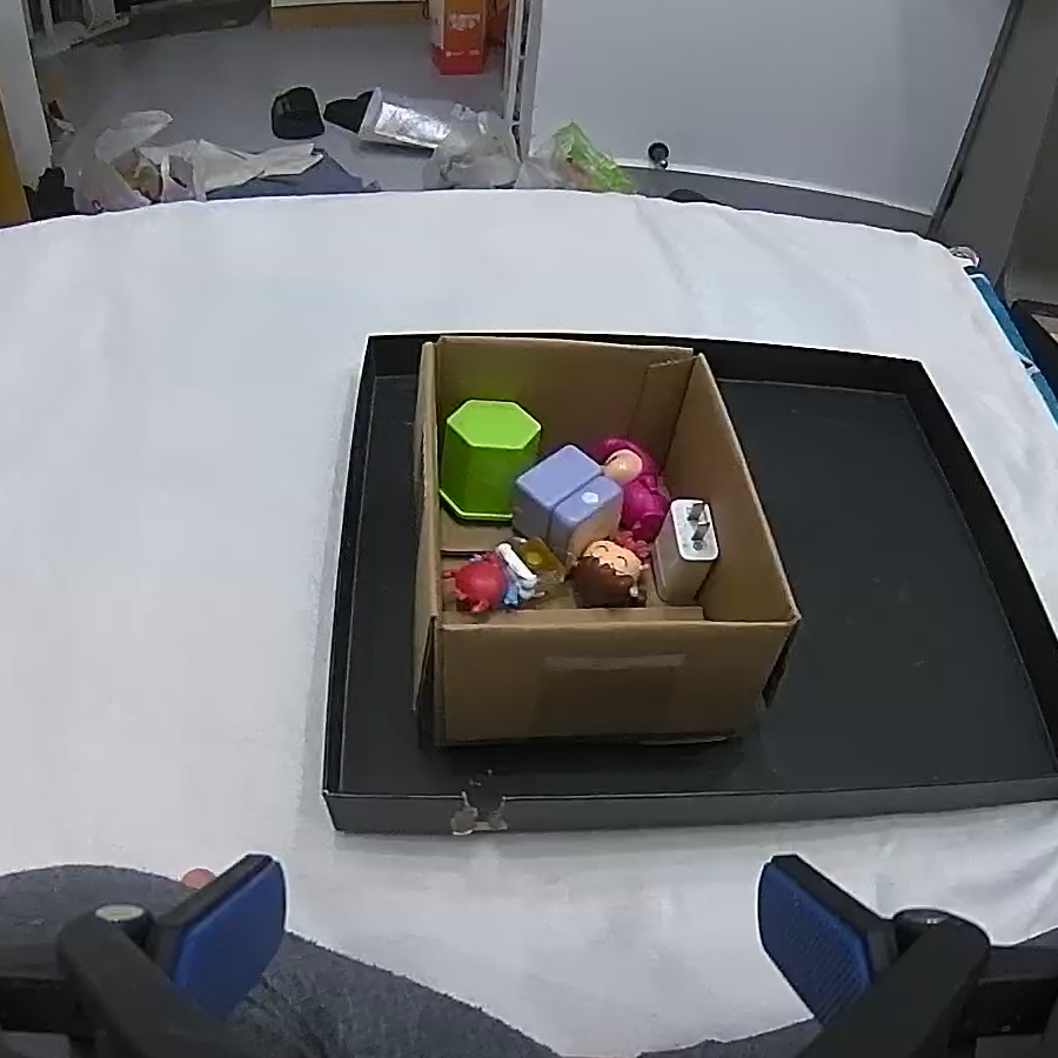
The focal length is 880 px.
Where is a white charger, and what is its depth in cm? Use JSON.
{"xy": [690, 558], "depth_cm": 43.9}
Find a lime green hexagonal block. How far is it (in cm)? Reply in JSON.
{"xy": [490, 455], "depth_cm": 45.4}
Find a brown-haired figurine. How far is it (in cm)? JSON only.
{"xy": [611, 573], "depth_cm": 45.1}
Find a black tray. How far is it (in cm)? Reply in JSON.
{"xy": [888, 629], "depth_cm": 49.0}
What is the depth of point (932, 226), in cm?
162.7
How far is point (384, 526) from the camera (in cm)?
50.4
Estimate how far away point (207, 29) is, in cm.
215.9
